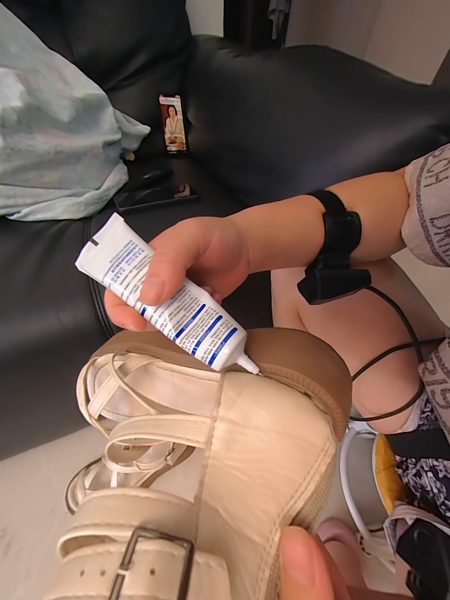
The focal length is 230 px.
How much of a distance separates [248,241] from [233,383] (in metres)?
0.114

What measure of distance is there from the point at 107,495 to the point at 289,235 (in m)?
0.207

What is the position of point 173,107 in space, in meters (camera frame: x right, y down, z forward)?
(-0.150, -0.564, 0.664)

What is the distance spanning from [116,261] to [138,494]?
0.122 metres

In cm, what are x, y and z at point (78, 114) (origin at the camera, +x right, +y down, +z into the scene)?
(-26.9, -34.1, 41.6)

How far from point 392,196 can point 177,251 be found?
0.737ft

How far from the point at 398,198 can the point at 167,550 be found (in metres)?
0.301

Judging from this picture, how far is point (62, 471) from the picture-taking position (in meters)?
0.486

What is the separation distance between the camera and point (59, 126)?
0.386m

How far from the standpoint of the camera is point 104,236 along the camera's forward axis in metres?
0.156

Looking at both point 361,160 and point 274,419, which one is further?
point 361,160

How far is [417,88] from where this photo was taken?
0.323 m

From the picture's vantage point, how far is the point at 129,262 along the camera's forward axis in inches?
5.75

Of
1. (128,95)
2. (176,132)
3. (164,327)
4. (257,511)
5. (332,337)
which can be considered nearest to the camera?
(257,511)

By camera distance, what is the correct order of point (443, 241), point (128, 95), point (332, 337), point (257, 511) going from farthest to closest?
point (128, 95)
point (332, 337)
point (443, 241)
point (257, 511)

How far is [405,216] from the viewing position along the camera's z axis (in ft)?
0.737

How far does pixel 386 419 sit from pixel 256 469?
33.3cm

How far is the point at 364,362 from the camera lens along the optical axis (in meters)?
0.314

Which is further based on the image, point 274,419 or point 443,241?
point 443,241

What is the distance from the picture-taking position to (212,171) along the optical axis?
1.816 feet

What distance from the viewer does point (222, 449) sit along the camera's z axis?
112 millimetres

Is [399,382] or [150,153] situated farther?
[150,153]

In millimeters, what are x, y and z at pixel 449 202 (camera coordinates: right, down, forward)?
(192, -83, 193)
